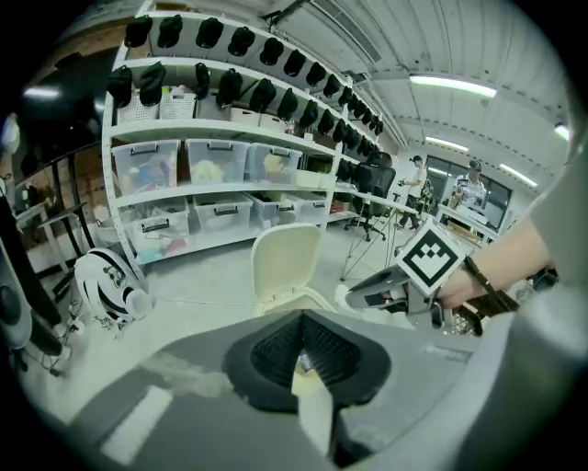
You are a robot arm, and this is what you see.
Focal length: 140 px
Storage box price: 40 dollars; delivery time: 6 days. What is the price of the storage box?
40 dollars
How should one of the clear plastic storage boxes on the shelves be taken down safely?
Hold it with both hands and keep it level as you slide it off the shelf.
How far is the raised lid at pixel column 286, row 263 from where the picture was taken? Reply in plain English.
The z-distance from the camera to the raised lid at pixel column 286, row 263 is 1.1 ft.
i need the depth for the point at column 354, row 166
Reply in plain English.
Relative to the camera, the point at column 354, row 166 sits at a depth of 5.4 ft.
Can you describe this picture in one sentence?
A wide fisheye view from a gripper shows a workshop-like room with white shelves of black caps and clear plastic bins, an open pale bin, and a person's arm beside a black-and-white square marker.
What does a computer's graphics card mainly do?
It processes and produces the images shown on the screen.
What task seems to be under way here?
Possibly putting something in the open bin
